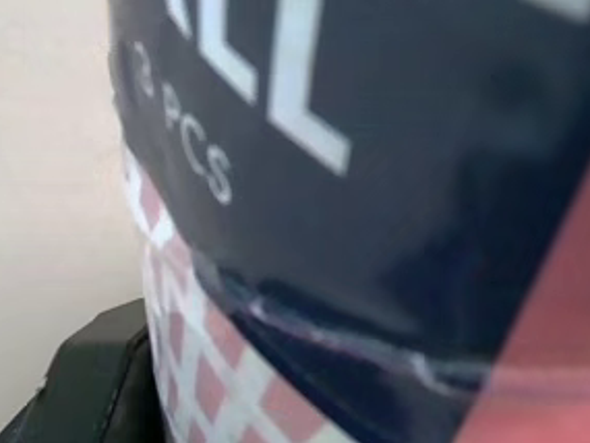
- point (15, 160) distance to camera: 11.3cm
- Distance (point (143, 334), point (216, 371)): 2.0cm
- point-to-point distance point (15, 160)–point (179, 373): 6.2cm
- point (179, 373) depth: 6.1cm
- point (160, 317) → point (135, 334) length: 1.4cm
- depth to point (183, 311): 5.8cm
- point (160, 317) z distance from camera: 6.2cm
